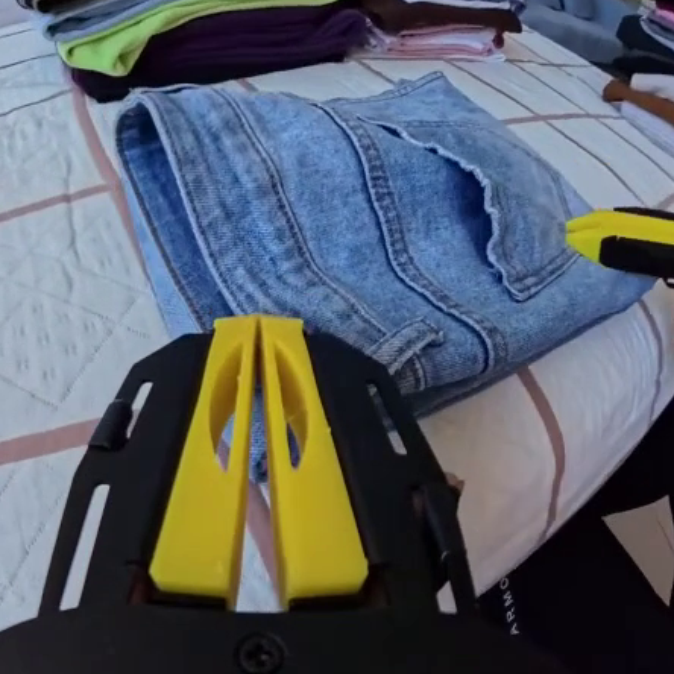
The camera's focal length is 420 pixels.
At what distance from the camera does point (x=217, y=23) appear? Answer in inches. 15.0in
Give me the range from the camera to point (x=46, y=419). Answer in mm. 176mm
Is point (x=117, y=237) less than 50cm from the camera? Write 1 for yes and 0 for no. 1
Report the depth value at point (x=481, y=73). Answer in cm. 60.7cm
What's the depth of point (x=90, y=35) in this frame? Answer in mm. 306mm
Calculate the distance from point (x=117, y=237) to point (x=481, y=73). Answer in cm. 63.9cm
